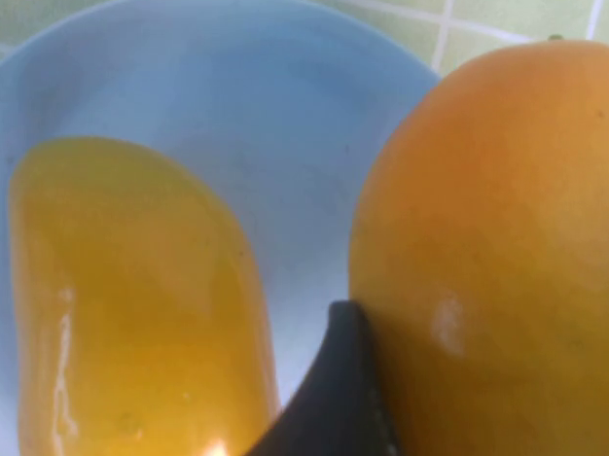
The point at (318, 338) or the point at (333, 349): which one is nearer the camera? Tell me briefly.
=> the point at (333, 349)
The point at (468, 321) or the point at (200, 37): which one is nearer the camera? Tell me briefly.
=> the point at (468, 321)
What's the distance between the point at (318, 338) and the point at (120, 105)? Roughly is fine. Tell me briefly.
=> Around 10 centimeters, point to point.
